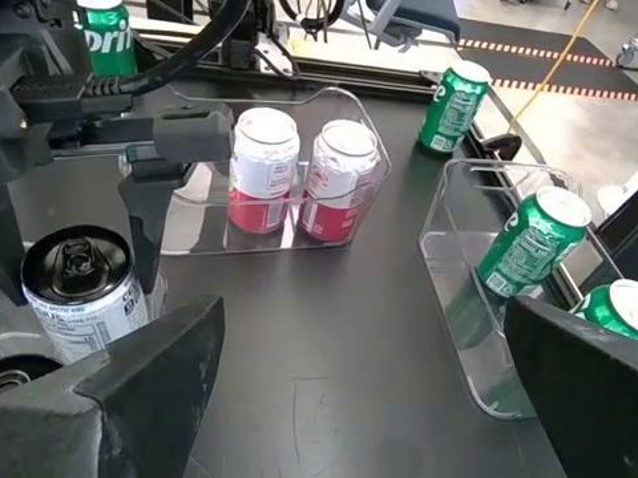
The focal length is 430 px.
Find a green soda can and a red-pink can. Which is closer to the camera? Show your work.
Green soda can: pixel (460, 92), depth ~ 57.8 cm
Red-pink can: pixel (346, 157), depth ~ 40.4 cm
Depths: 40.4 < 57.8
Closer: red-pink can
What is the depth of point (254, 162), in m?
0.40
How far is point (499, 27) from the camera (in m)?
3.46
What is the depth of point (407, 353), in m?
0.42
